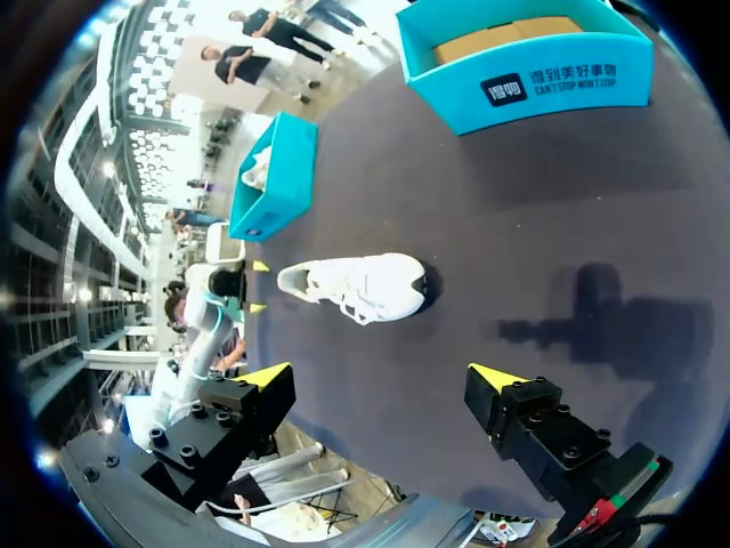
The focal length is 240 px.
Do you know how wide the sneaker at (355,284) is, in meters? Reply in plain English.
The span of the sneaker at (355,284) from edge to edge is 0.101 m.

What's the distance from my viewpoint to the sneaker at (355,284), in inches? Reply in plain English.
The distance between the lens and the sneaker at (355,284) is 13.9 in.

